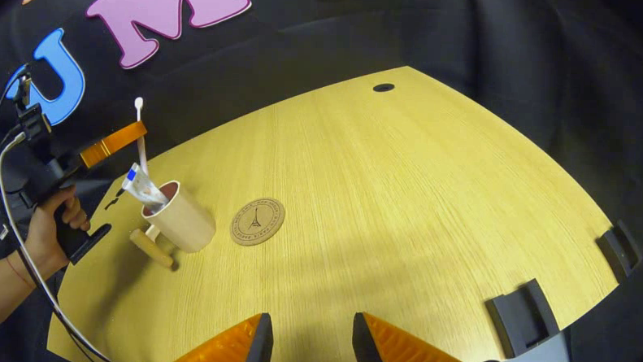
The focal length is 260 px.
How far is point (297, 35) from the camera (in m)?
0.520
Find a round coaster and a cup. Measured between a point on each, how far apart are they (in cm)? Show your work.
Round coaster: pixel (259, 216), depth ≈ 37.8 cm
Cup: pixel (180, 220), depth ≈ 33.3 cm
Difference in the image plane ≈ 10.6 cm
Depth difference = 37.8 − 33.3 = 4.5 cm
Straight-line distance = √(difference in the image plane² + depth difference²) = √(10.6² + 4.5²) = 11.5 cm
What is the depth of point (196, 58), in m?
0.527
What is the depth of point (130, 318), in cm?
32.2
